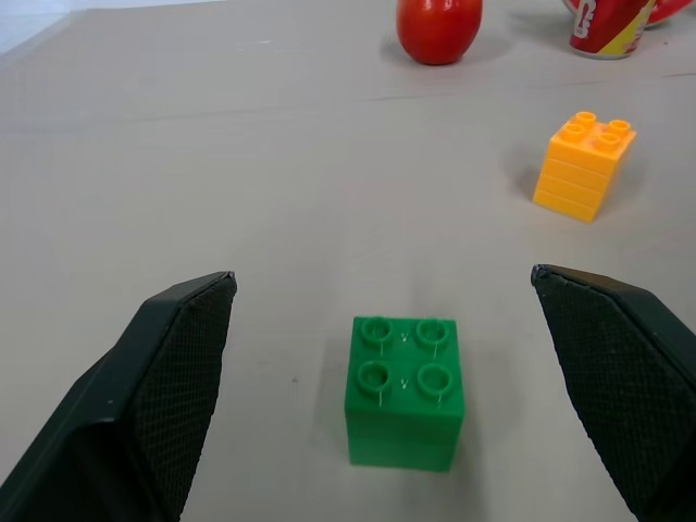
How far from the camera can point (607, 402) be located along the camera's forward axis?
0.241ft

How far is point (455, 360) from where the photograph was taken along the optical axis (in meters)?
0.13

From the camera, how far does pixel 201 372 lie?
0.258ft

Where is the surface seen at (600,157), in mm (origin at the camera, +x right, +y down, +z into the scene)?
(120, -50, 201)

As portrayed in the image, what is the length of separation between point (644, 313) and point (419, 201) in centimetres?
17.5

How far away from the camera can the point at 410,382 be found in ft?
0.40

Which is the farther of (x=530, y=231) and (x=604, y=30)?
(x=604, y=30)

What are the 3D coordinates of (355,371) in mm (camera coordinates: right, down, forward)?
(2, 32, 126)

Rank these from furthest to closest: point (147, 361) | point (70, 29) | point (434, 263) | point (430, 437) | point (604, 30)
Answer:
point (70, 29) > point (604, 30) > point (434, 263) > point (430, 437) > point (147, 361)

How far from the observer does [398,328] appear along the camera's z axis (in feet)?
0.45

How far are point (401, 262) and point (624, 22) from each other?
0.31 m

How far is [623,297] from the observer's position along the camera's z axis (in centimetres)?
7.3

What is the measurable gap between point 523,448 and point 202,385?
112 millimetres

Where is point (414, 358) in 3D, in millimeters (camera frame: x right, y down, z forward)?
(20, 29, 128)

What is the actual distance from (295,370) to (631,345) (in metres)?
0.12

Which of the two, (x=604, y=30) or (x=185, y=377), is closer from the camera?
(x=185, y=377)

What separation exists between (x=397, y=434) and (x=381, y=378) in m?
0.02

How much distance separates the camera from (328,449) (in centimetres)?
14.4

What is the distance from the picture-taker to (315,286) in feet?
0.65

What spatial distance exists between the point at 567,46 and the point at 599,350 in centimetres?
41.8

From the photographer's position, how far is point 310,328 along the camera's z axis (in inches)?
7.08

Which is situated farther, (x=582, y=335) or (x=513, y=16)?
(x=513, y=16)

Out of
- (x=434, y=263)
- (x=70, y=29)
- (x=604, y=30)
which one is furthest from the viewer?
(x=70, y=29)
